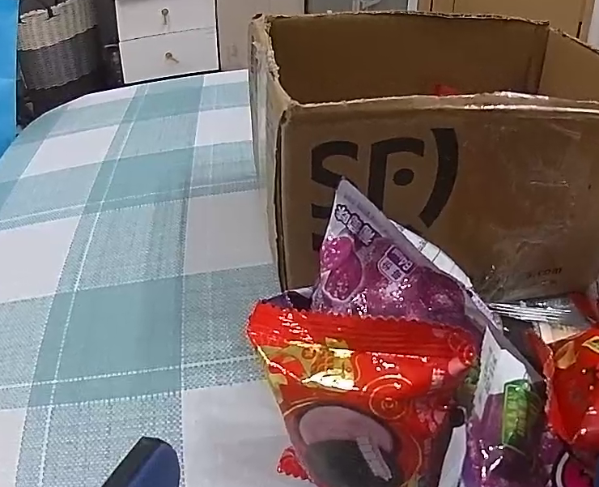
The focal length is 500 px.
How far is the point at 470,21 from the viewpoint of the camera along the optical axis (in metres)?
0.359

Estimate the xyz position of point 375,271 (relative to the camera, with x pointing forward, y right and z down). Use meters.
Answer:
(0.209, 0.032, 0.012)

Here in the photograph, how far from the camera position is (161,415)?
0.785 ft

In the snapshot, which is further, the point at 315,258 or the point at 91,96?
the point at 91,96

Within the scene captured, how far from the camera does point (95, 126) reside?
1.833ft

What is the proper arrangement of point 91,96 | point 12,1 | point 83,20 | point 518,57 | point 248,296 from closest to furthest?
point 248,296 → point 518,57 → point 12,1 → point 91,96 → point 83,20

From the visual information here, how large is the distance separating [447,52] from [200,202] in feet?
0.765

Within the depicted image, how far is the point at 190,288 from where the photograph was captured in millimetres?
316

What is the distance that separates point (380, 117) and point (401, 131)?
1.2cm

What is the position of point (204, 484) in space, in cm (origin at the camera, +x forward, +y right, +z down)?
(20.7, -4.7, 10.7)

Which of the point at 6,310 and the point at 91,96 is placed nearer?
the point at 6,310

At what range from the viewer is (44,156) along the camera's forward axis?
504mm

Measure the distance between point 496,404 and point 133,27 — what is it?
2308 mm

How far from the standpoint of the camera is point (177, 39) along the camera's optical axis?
2.092 m

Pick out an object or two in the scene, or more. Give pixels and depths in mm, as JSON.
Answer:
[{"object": "open cardboard box", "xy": [482, 174], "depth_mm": 223}, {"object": "red packet", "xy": [367, 399], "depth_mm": 157}]

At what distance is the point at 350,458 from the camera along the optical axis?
0.575ft

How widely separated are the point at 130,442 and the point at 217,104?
43.5cm

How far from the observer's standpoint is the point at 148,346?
0.278m
